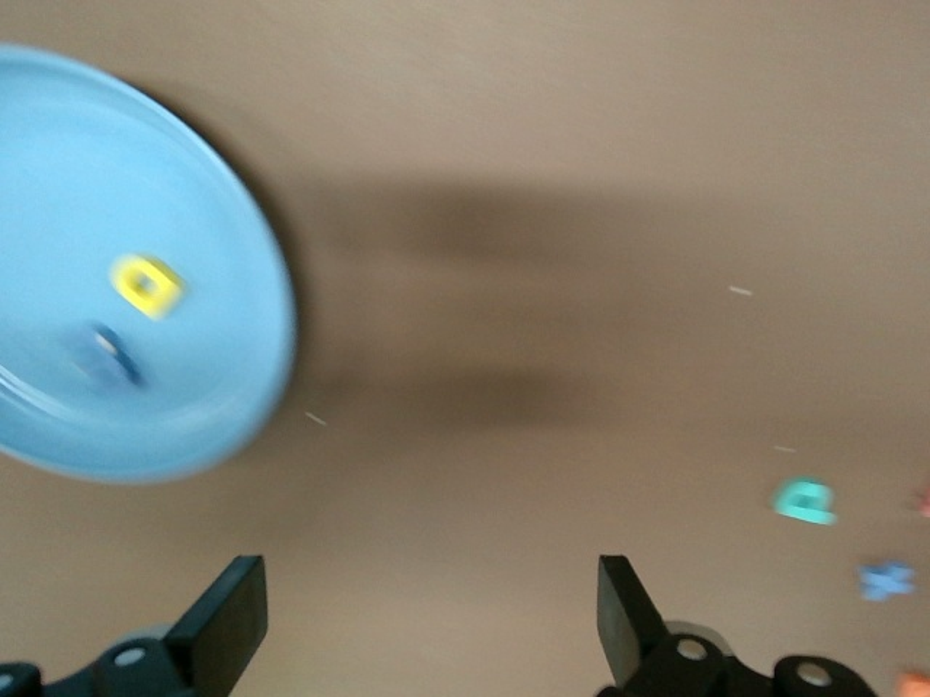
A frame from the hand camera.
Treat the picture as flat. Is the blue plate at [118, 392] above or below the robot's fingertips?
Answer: above
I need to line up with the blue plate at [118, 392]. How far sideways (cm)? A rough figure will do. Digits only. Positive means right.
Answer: -17
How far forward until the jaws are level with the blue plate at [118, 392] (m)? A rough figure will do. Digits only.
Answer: 0.13
